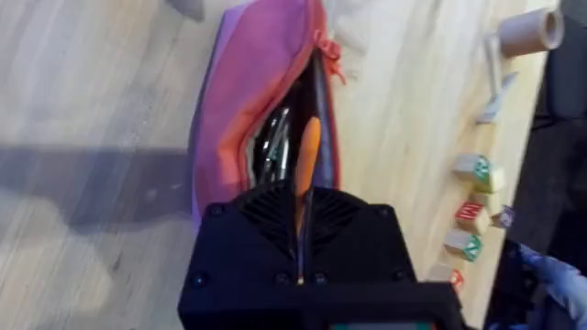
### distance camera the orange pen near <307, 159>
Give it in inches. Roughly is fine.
Estimated at 7 in.

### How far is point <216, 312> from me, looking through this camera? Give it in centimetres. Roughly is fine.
Approximately 10 cm.

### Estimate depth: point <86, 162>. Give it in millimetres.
Roughly 245 mm.

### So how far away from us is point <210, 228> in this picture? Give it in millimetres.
I'd estimate 152 mm.

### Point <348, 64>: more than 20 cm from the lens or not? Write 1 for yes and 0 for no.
1

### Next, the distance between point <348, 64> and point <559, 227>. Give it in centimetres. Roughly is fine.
Roughly 313 cm.

